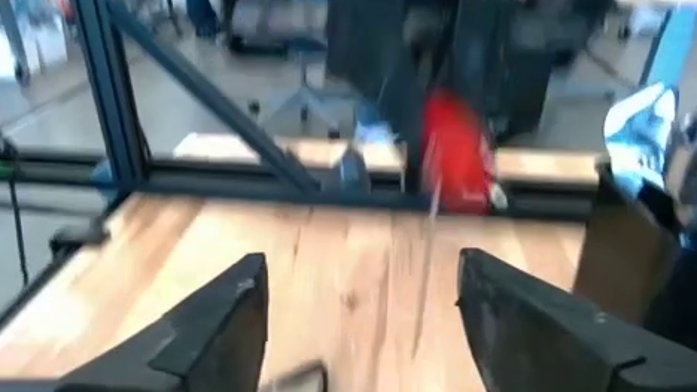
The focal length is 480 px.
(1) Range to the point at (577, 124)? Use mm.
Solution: 2671 mm
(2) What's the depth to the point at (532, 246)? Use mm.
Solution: 504 mm
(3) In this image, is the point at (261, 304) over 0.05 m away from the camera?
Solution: yes
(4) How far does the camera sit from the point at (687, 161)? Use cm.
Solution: 23.5 cm
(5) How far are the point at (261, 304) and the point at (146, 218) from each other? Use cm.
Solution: 48.8 cm
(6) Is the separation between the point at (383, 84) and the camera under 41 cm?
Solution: yes
